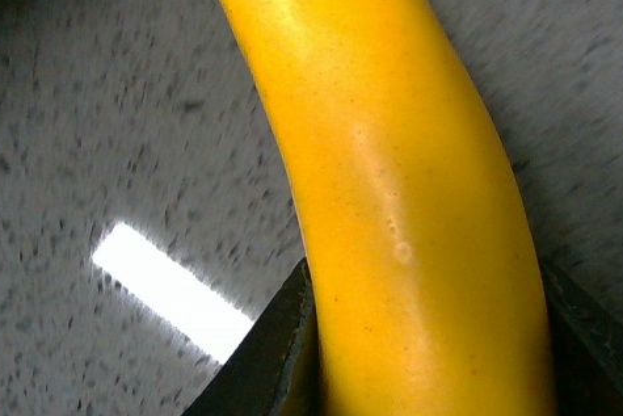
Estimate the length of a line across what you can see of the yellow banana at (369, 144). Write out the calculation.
Actual span ≈ 3.4 cm
Opposite edges: (285, 166), (488, 114)
Span in pixels = √((488 − 285)² + (166 − 114)²) = 210 px
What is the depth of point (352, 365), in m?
0.07
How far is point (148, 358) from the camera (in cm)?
11.9
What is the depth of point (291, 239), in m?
0.13
